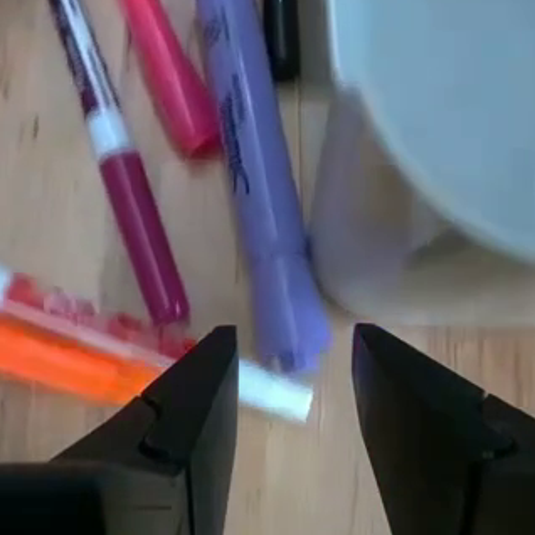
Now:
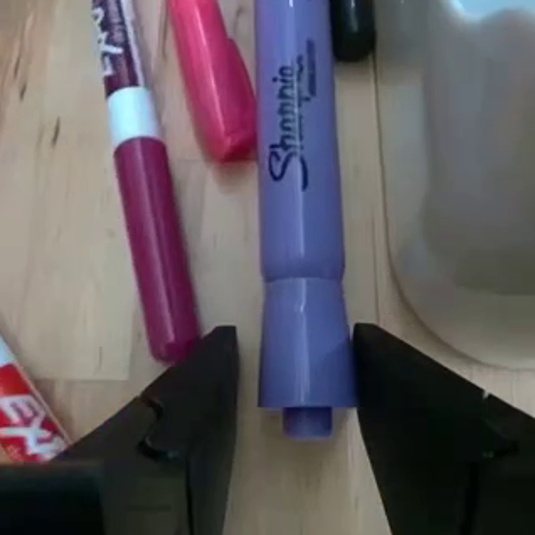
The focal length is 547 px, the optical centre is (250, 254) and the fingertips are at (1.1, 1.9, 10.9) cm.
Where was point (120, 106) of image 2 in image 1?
[99, 125]
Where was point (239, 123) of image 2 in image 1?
[201, 128]
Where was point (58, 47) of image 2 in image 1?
[35, 57]
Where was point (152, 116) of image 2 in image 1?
[126, 134]
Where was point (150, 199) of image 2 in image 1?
[136, 201]
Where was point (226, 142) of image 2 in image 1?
[194, 142]
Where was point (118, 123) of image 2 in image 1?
[99, 139]
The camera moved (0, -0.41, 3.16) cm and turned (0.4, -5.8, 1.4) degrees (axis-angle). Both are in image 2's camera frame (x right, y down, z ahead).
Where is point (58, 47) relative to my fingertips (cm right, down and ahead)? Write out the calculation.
Same point in image 1: (35, 57)
Lens distortion: small
With the camera's turn undone = (35, 57) rotated by (-0.4, 5.8, -1.4) degrees = (93, 72)
Shift in x = 93 - 58 = 35 px
Pixels from centre = 93 - 250 = -157 px
Depth = (focal length * move right - pixels from centre * move ahead) / shift = (547 * 0 - (-157) * 3.16) / 35 = (0 - (-496.12)) / 35 = 496.12 / 35 = 14.2 cm
Right of the camera = (x - centre x) * depth / focal length = (58 - 250) * 14.2 / 547 = -5.0 cm
Down from the camera = (y - centre y) * depth / focal length = (47 - 254) * 14.2 / 547 = -5.4 cm
Offset = (right, down, depth) - fingertips = (-5.0, -5.4, 14.2) - (1.1, 1.9, 10.9) = (-6.1, -7.3, 3.3) cm
Between the fingers? no
